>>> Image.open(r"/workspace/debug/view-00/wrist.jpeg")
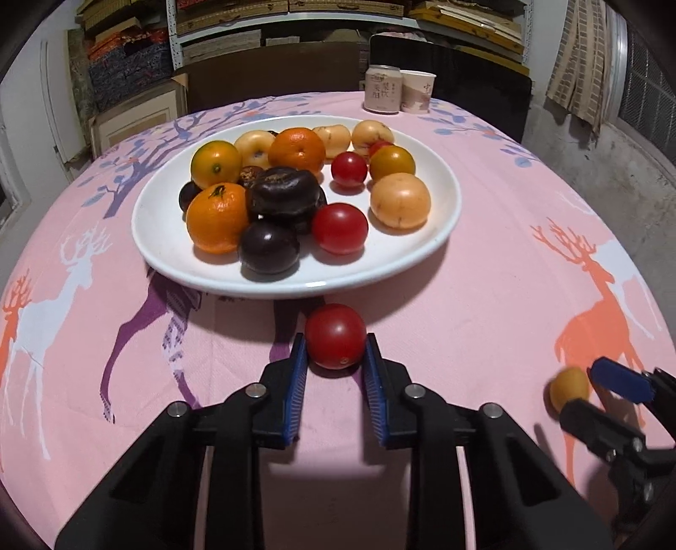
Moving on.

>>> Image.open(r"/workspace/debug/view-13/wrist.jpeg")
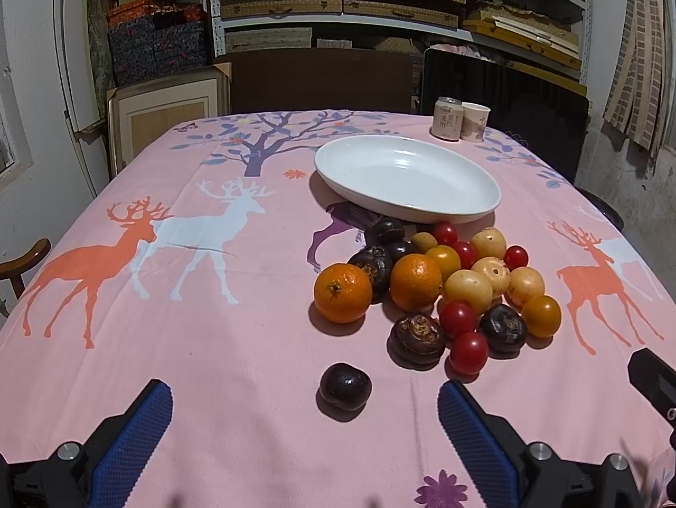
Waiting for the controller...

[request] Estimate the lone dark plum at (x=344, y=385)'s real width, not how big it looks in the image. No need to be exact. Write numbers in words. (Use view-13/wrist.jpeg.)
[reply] three centimetres
